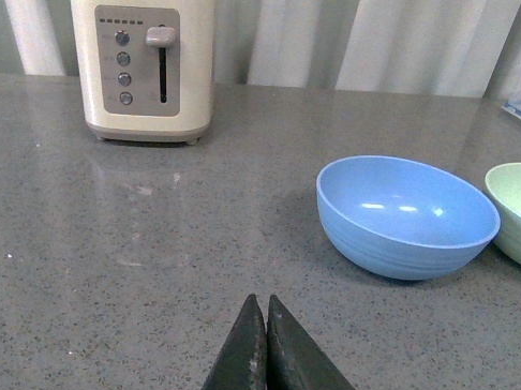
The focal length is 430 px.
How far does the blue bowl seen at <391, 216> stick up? As it sits, the blue bowl seen at <391, 216> is 0.059 m tall.
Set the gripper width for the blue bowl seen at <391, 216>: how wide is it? The blue bowl seen at <391, 216> is roughly 0.118 m across.
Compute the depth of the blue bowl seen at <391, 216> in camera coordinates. The camera is separated from the blue bowl seen at <391, 216> by 0.376 m.
